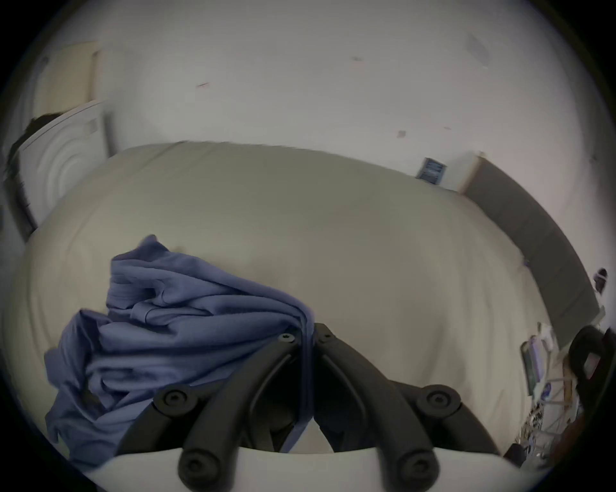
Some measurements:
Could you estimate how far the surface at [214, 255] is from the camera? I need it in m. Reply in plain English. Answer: The depth of the surface at [214, 255] is 0.254 m.
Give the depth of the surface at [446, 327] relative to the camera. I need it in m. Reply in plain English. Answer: From the lens, the surface at [446, 327] is about 0.240 m away.
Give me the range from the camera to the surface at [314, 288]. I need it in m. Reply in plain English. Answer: The range from the camera to the surface at [314, 288] is 0.250 m.
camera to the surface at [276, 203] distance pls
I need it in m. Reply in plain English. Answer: In camera coordinates, the surface at [276, 203] has a depth of 0.383 m.
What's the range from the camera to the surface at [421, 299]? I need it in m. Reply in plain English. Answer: In camera coordinates, the surface at [421, 299] has a depth of 0.274 m.
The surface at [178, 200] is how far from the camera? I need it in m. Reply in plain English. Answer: From the viewpoint of this photo, the surface at [178, 200] is 0.328 m away.
